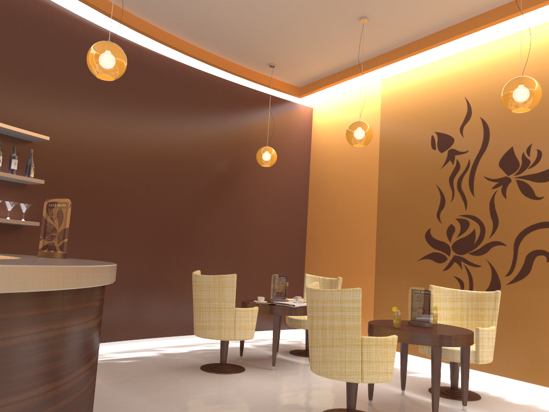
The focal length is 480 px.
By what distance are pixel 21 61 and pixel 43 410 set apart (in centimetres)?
400

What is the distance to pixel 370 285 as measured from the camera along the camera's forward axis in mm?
6643

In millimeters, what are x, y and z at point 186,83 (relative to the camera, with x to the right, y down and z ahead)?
(-1214, -1697, 6587)

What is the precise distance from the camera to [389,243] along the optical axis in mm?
6459

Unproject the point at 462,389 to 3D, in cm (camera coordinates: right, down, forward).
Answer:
(161, 157, 407)

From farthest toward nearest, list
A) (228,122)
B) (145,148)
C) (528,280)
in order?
(228,122)
(145,148)
(528,280)

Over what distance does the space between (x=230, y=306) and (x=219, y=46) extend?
11.8 feet

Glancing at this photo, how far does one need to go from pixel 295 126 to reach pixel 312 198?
1222mm

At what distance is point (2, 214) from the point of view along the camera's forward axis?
4.64 metres

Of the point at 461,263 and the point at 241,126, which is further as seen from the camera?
the point at 241,126

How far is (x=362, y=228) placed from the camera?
690 cm

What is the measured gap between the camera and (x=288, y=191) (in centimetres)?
771

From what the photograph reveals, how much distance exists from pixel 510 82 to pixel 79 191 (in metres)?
4.46

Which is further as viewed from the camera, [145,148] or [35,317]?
[145,148]

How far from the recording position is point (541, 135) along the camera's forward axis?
499 centimetres

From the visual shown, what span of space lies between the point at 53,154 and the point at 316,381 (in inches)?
143

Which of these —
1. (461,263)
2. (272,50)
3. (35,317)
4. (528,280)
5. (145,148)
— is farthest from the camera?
(272,50)

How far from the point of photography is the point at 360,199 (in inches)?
275

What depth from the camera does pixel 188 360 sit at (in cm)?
535

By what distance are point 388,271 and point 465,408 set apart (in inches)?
98.9

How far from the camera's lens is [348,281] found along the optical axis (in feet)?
22.9

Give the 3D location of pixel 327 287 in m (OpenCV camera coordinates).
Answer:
(0.73, 1.11, 6.49)

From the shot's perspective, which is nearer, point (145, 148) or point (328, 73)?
point (145, 148)
